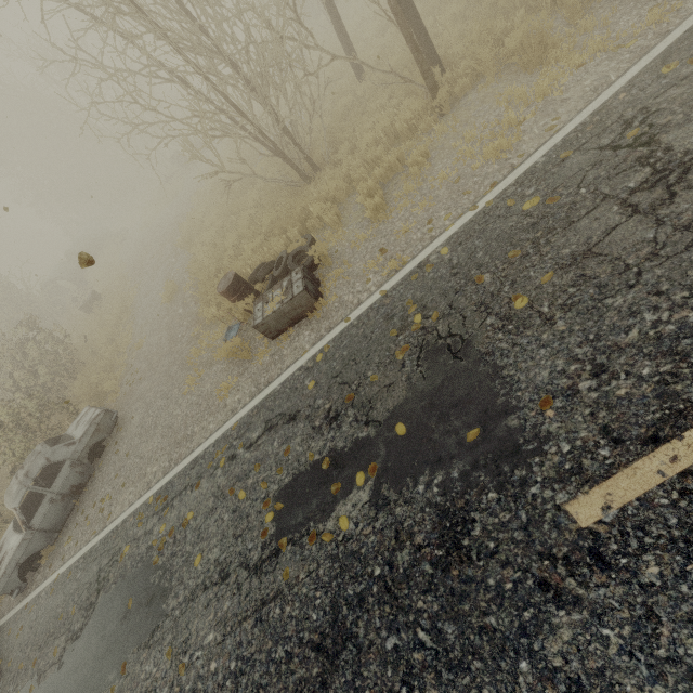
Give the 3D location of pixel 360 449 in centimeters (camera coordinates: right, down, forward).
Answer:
(16, 120, 401)

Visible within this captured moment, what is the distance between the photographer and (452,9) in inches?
326

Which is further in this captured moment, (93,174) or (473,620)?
(93,174)

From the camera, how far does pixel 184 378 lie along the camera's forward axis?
8.35 metres

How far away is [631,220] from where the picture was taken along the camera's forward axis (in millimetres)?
3404

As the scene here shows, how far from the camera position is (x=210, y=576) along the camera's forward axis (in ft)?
14.6

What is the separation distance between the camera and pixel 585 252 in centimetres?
353

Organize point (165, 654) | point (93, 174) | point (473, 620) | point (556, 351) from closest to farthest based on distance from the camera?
1. point (473, 620)
2. point (556, 351)
3. point (165, 654)
4. point (93, 174)

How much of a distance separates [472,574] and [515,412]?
1396mm

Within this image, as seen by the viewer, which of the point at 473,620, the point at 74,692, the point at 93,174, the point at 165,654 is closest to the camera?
the point at 473,620

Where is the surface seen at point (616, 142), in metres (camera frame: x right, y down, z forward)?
(3.11, -2.35, 3.99)

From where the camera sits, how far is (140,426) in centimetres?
856

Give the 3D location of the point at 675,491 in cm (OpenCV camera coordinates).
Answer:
(220, 97, 232)

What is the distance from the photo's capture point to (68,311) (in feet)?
73.9

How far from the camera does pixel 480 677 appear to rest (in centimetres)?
246

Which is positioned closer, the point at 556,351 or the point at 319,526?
the point at 556,351

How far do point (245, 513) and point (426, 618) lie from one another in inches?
106

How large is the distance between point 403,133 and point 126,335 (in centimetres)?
1235

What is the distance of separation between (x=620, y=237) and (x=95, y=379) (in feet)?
47.0

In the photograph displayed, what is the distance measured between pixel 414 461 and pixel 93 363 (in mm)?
14962

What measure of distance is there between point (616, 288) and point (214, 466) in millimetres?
5776

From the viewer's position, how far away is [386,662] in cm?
284

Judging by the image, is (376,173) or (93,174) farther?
(93,174)
